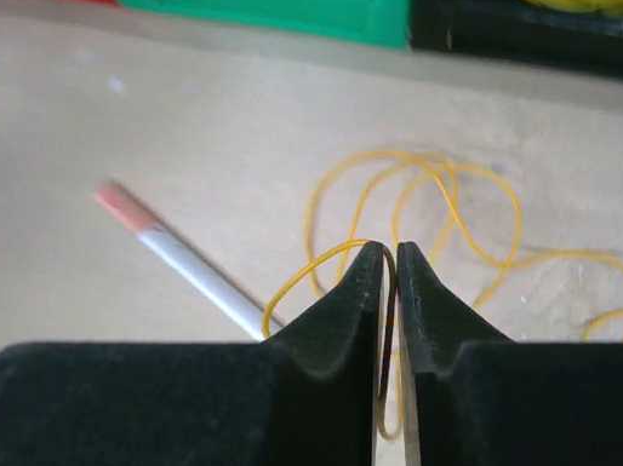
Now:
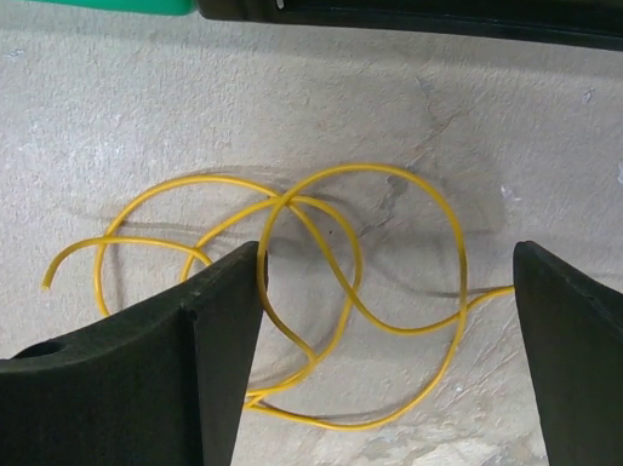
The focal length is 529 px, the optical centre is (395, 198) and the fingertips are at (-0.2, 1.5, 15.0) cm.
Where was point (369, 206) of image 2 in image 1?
[478, 183]
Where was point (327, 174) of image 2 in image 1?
[454, 162]
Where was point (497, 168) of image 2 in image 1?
[559, 167]
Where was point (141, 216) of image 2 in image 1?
[341, 178]
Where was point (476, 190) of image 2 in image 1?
[545, 181]
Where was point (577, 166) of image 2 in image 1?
[612, 171]
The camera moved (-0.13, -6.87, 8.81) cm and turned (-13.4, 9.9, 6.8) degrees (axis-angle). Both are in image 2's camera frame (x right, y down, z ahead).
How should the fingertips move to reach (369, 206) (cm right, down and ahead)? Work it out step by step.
Same point in image 1: (478, 183)
Lens distortion: small
Without the rotation = (478, 183) rotated by (13.4, -9.9, -6.8) degrees = (377, 52)
Shift in y = 52 - 206 = -154 px
Pixels from centre = 52 - 198 = -146 px
Depth = (focal length * move down - pixels from centre * move ahead) / shift = (529 * (-6.87) - (-146) * 8.81) / (-154) = (-3634.23 - (-1286.26)) / (-154) = -2347.97 / (-154) = 15.2 cm
Right of the camera = (x - centre x) * depth / focal length = (369 - 395) * 15.2 / 529 = -0.7 cm
Down from the camera = (y - centre y) * depth / focal length = (206 - 198) * 15.2 / 529 = 0.2 cm
From the fingertips = (right, down, depth) - fingertips = (-0.7, 0.2, 15.2) - (-0.2, 1.5, 15.0) = (-0.5, -1.3, 0.2) cm
Between the fingers? maybe
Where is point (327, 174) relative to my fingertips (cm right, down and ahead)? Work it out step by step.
Same point in image 1: (454, 162)
Lens distortion: small
Without the rotation = (454, 162) rotated by (13.4, -9.9, -6.8) degrees = (350, 32)
Shift in y = 32 - 174 = -142 px
Pixels from centre = 32 - 198 = -166 px
Depth = (focal length * move down - pixels from centre * move ahead) / shift = (529 * (-6.87) - (-166) * 8.81) / (-142) = (-3634.23 - (-1462.46)) / (-142) = -2171.77 / (-142) = 15.3 cm
Right of the camera = (x - centre x) * depth / focal length = (327 - 395) * 15.3 / 529 = -2.0 cm
Down from the camera = (y - centre y) * depth / focal length = (174 - 198) * 15.3 / 529 = -0.7 cm
From the fingertips = (right, down, depth) - fingertips = (-2.0, -0.7, 15.3) - (-0.2, 1.5, 15.0) = (-1.8, -2.2, 0.3) cm
Between the fingers? no
